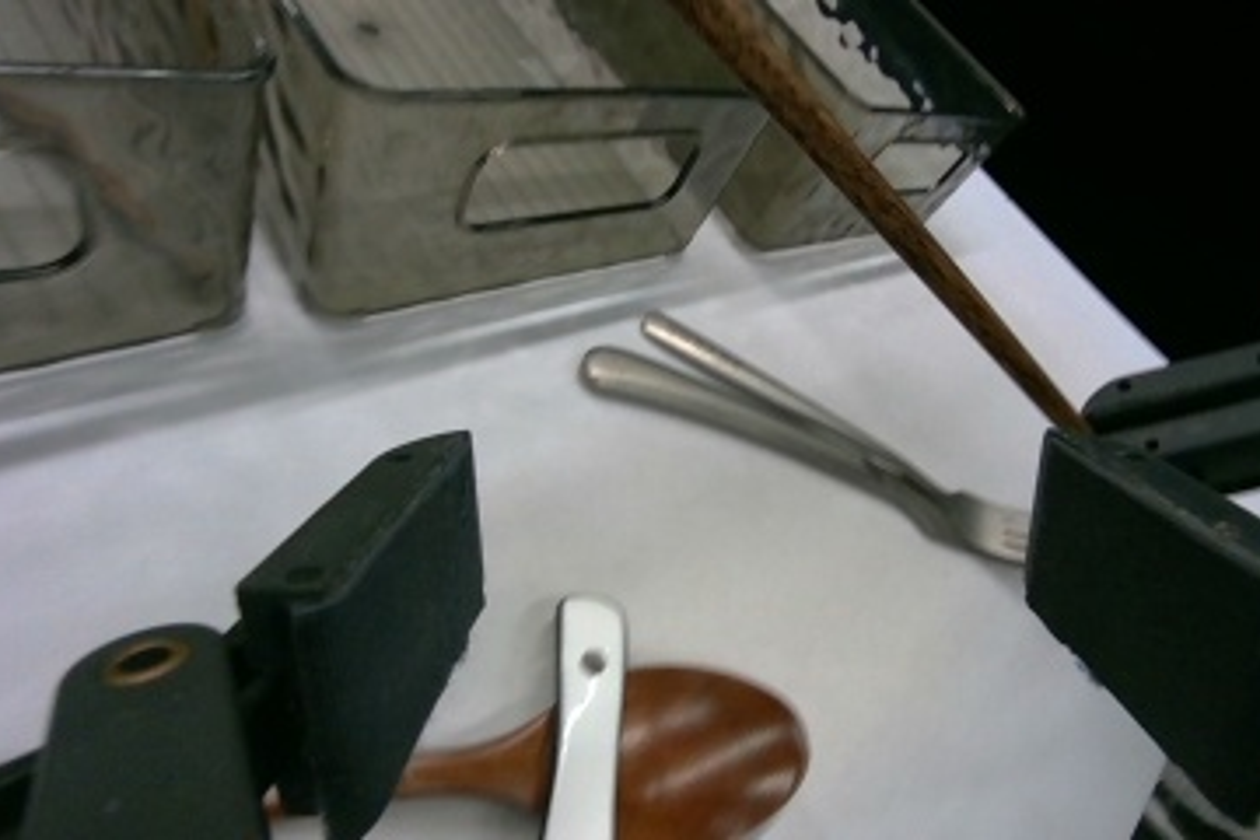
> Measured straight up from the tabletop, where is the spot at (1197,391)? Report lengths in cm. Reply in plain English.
It's 11.8 centimeters up.
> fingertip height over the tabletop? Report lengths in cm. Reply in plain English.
I'd estimate 10.0 centimeters.
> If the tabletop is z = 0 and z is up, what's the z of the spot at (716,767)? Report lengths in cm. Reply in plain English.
It's 1.8 centimeters up.
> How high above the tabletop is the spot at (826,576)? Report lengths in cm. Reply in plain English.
It's 0.0 centimeters up.
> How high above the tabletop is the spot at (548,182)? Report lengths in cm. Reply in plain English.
Its height is 2.7 centimeters.
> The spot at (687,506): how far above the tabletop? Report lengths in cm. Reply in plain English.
It's 0.0 centimeters up.
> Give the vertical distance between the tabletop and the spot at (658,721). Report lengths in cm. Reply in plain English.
Its height is 1.6 centimeters.
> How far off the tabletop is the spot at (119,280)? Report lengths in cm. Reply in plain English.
Its height is 2.6 centimeters.
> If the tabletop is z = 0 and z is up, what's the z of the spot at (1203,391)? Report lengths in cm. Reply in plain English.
Its height is 11.9 centimeters.
